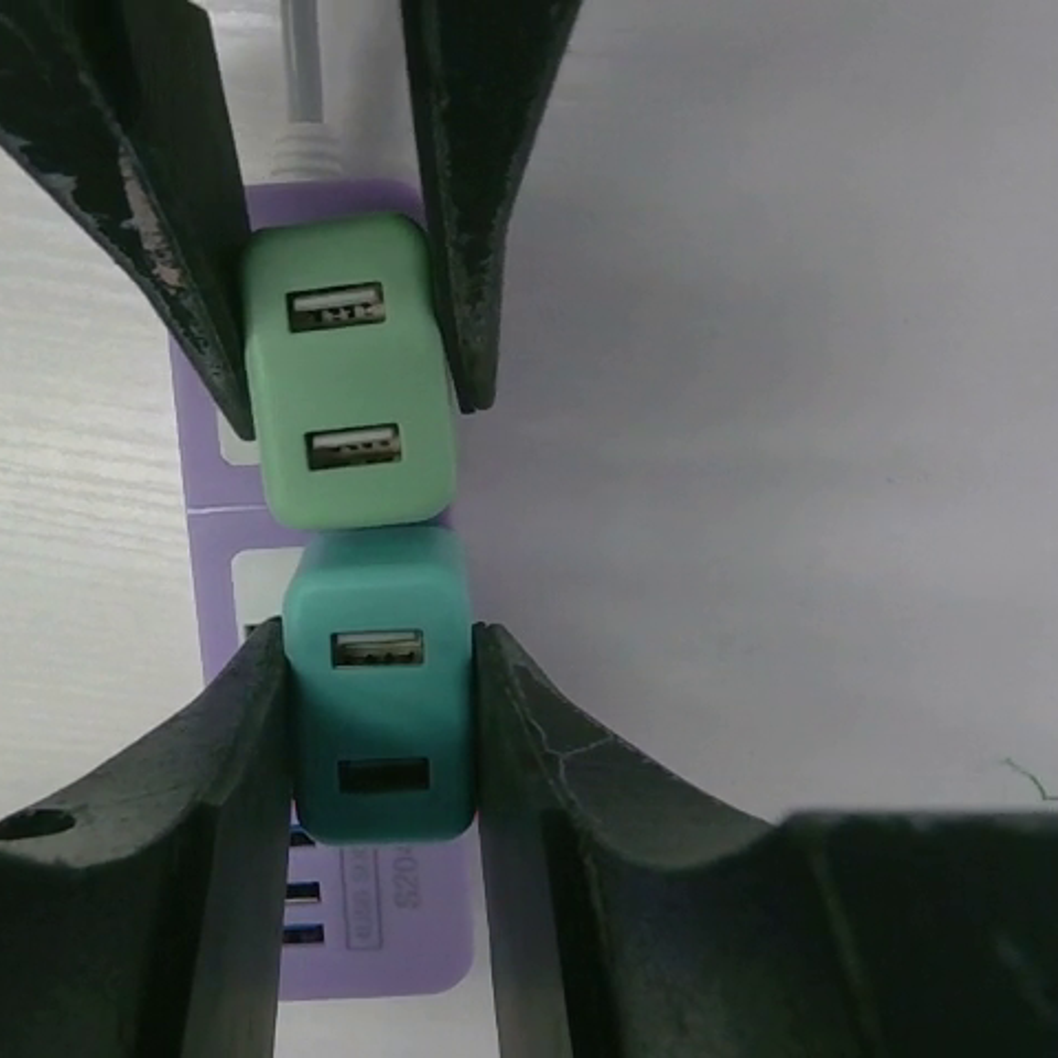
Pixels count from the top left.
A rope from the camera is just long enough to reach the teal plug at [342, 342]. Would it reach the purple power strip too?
No.

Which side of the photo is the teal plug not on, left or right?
Right.

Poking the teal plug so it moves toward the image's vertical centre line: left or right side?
Left.

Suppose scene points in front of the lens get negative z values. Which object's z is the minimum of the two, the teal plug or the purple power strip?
The purple power strip.

